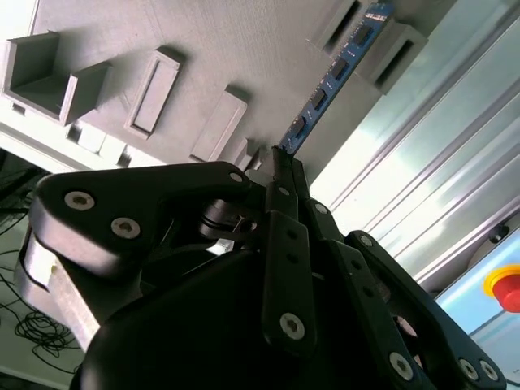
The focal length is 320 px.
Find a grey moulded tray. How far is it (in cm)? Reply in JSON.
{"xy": [163, 68], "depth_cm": 19.5}
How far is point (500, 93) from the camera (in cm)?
21.2
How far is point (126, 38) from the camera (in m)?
0.20
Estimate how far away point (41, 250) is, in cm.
7.2
